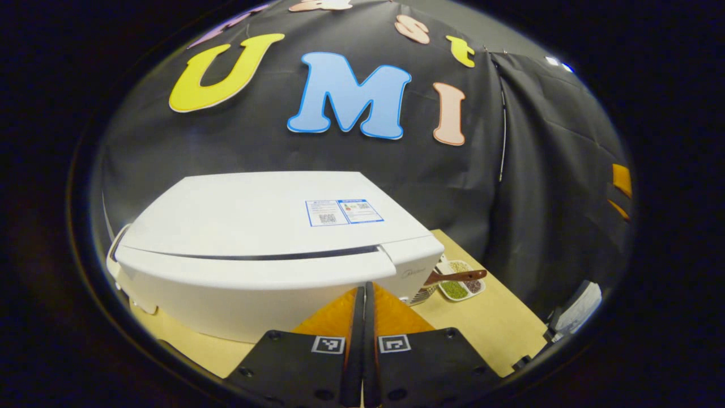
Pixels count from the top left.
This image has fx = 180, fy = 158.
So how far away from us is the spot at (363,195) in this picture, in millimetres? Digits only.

278

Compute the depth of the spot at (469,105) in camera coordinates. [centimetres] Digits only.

55.5

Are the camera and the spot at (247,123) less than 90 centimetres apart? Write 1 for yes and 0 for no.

1

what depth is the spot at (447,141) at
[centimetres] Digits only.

59.4

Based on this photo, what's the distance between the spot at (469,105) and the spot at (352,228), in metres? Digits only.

0.788

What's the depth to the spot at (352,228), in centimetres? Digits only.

19.3

